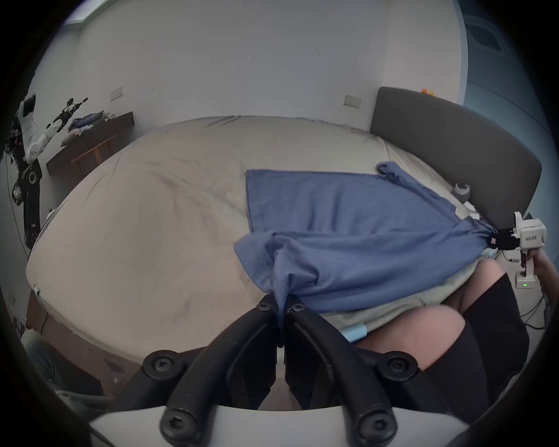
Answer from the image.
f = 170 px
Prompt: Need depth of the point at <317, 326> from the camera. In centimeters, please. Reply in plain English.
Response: That's 6.8 centimetres.

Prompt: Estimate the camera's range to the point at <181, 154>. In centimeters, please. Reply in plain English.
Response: I'd say 49.7 centimetres.

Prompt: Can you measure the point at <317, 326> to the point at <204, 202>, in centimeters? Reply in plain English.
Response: Close to 30.0 centimetres.

